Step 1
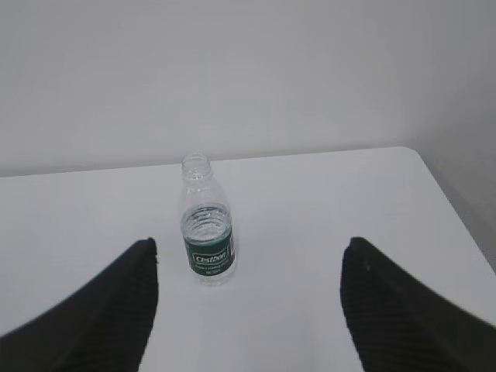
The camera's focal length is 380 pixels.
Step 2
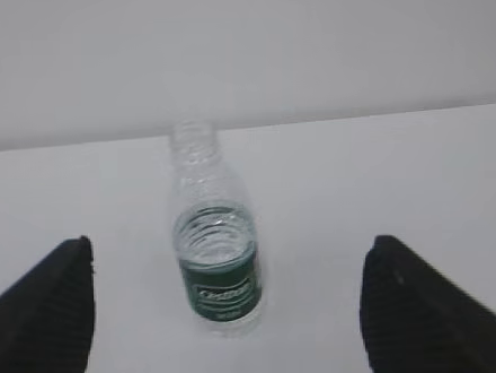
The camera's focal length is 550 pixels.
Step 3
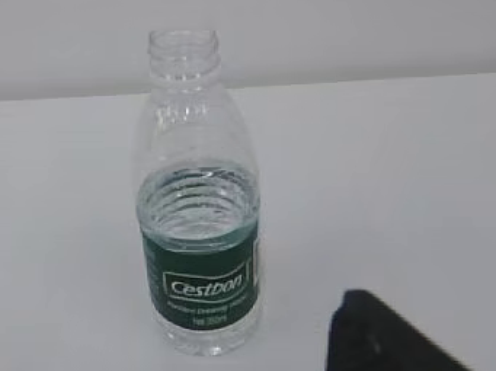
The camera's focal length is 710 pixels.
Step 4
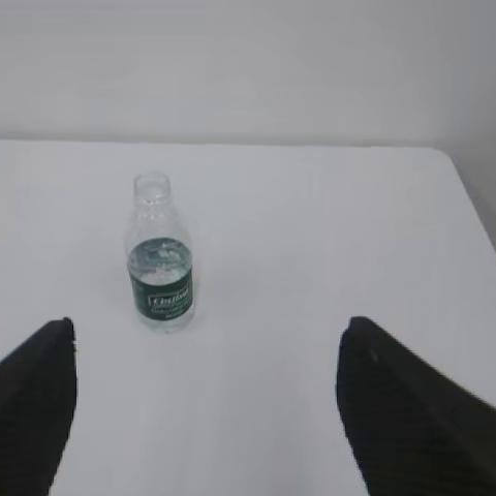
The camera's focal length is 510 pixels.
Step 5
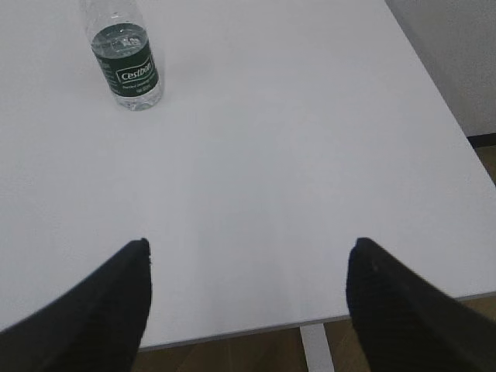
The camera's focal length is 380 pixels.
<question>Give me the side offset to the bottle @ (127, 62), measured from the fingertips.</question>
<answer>0.12m to the left.</answer>
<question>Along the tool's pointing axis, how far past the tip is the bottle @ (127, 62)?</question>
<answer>~0.30m.</answer>
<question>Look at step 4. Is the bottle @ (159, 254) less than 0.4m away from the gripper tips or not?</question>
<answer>Yes.</answer>
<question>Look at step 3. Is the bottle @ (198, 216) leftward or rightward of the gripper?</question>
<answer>Right.</answer>
